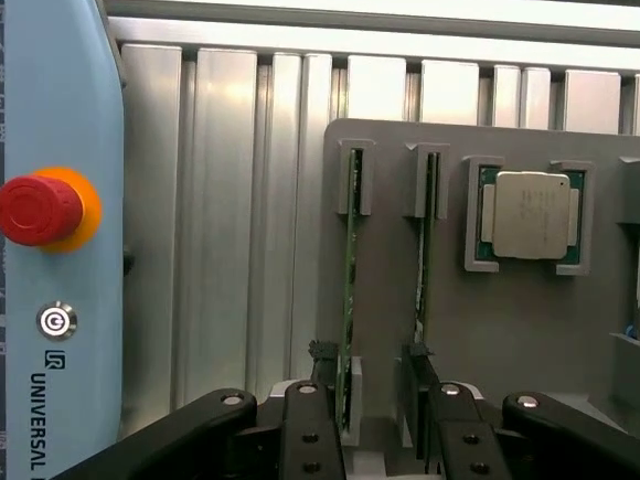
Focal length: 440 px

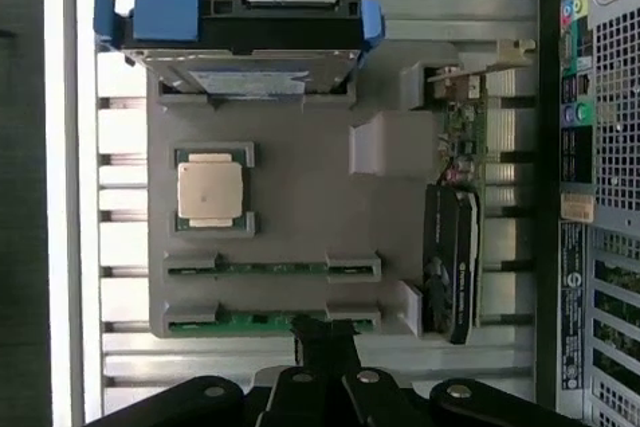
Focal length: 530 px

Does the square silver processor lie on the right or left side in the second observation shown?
left

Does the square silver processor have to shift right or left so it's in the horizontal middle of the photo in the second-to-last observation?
left

